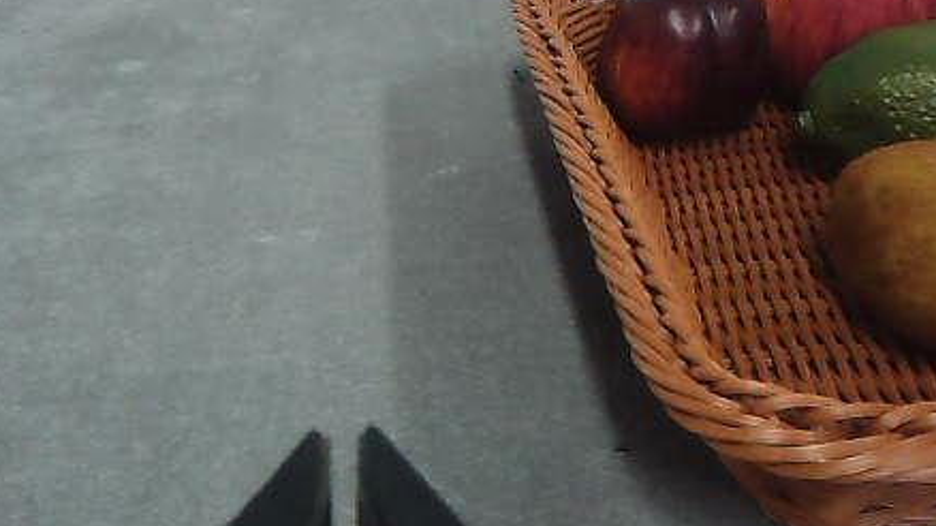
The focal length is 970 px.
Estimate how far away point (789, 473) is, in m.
0.191
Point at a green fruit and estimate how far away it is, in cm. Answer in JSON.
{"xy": [919, 214], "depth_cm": 25.9}
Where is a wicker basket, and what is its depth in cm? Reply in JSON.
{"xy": [853, 432], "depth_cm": 19.6}
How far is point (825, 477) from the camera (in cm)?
18.9
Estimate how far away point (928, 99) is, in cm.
30.8
